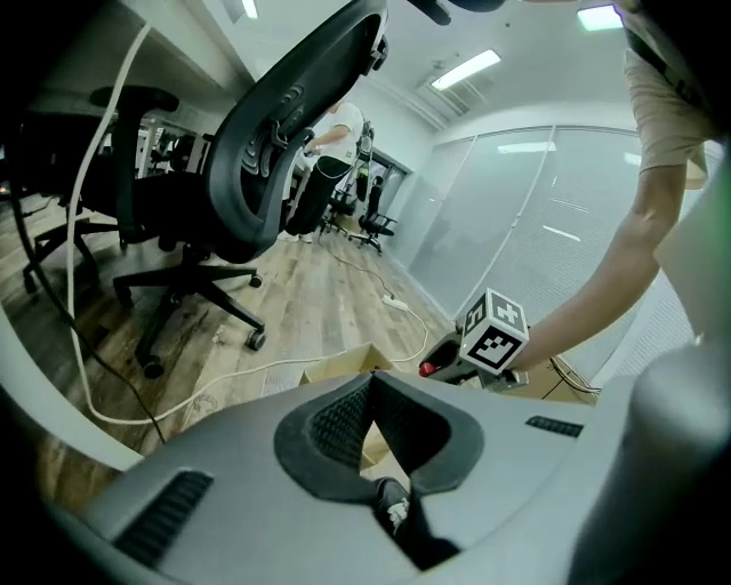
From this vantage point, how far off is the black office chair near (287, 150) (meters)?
0.33

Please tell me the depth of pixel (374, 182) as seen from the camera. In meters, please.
2.41

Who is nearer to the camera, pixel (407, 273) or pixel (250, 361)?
pixel (250, 361)

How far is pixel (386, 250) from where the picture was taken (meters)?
3.25

